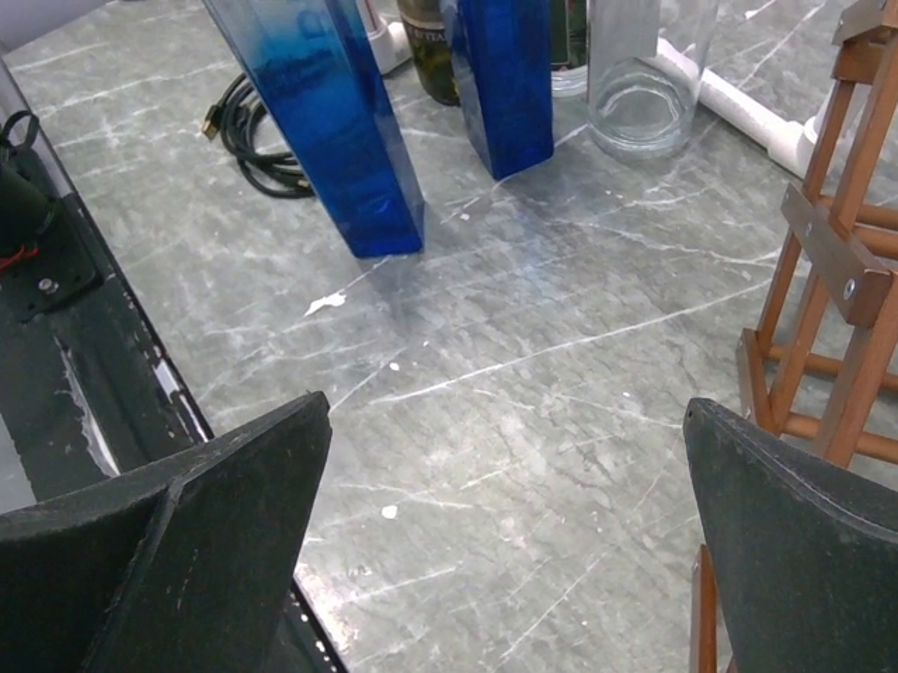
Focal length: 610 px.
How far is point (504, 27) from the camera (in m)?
0.41
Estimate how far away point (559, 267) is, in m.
0.48
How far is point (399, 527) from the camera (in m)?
0.41
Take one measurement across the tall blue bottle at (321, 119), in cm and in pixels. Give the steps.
Physical size ~ 6.9 cm
Edges: (286, 140), (382, 84)
Size in the image = sqrt((382 - 286)**2 + (140 - 84)**2) = 111 px
